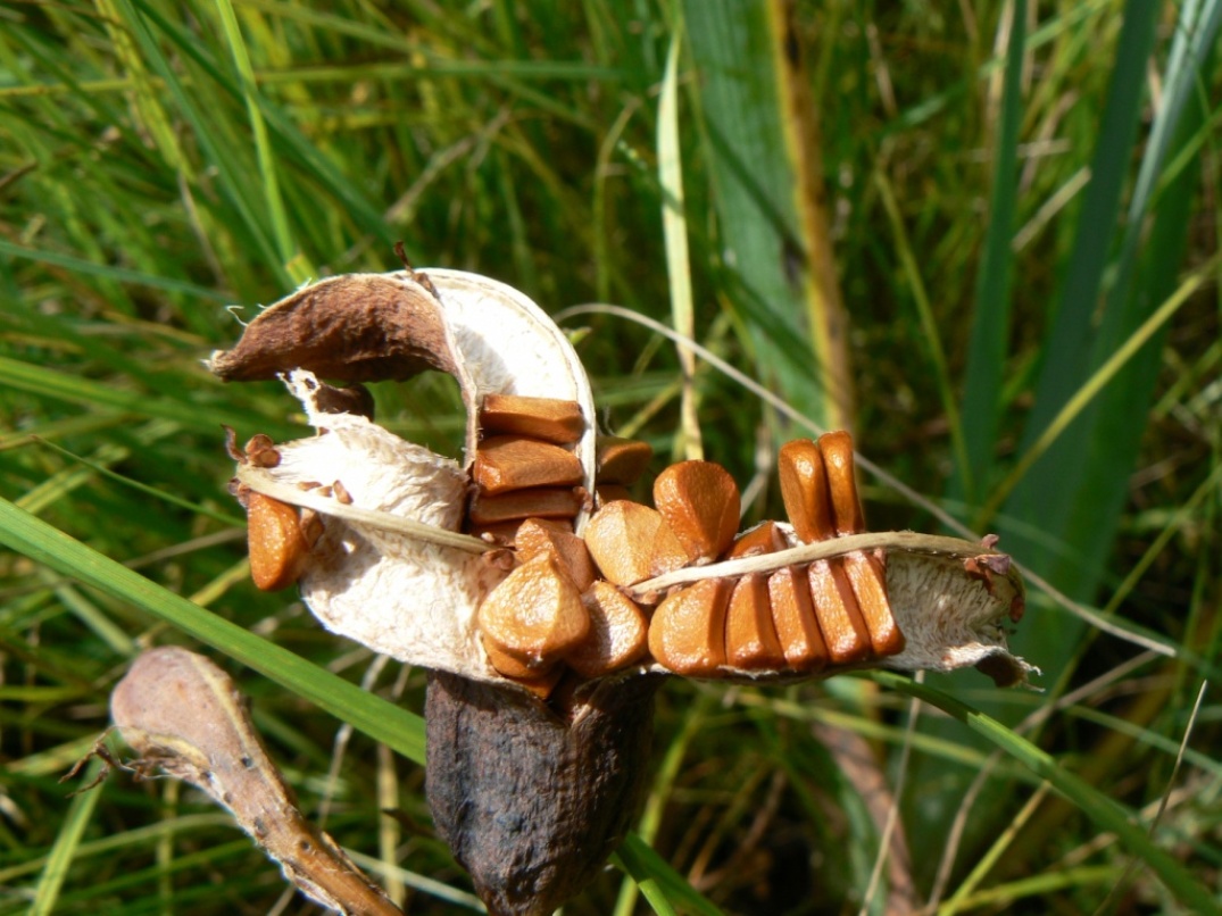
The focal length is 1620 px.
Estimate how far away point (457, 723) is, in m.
0.104
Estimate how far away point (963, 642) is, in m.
0.100
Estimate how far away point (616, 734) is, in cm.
10.2
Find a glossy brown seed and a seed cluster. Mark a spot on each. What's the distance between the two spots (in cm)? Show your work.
Glossy brown seed: pixel (534, 616), depth ~ 9.6 cm
Seed cluster: pixel (656, 542), depth ~ 9.9 cm
Difference in the image plane ~ 0.8 cm
Depth difference = 9.9 - 9.6 = 0.3 cm
Total distance = sqrt(difference in the image plane**2 + depth difference**2) = sqrt(0.8**2 + 0.3**2) = 0.9 cm
